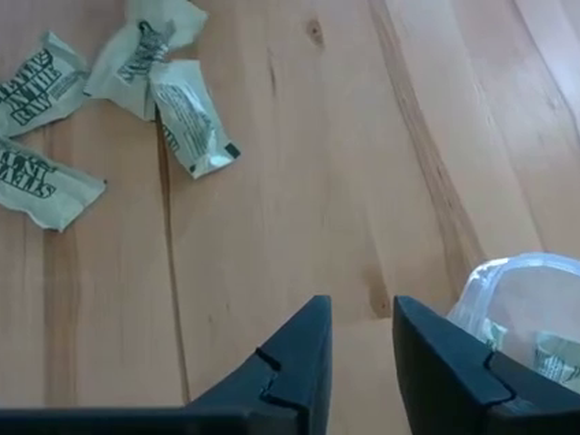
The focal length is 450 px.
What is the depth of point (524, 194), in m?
0.230
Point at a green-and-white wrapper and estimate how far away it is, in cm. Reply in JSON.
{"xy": [38, 97], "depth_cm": 17.5}
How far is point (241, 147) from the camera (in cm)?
20.0
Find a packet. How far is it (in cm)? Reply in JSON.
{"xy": [205, 151], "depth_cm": 18.5}
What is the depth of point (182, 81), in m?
0.197
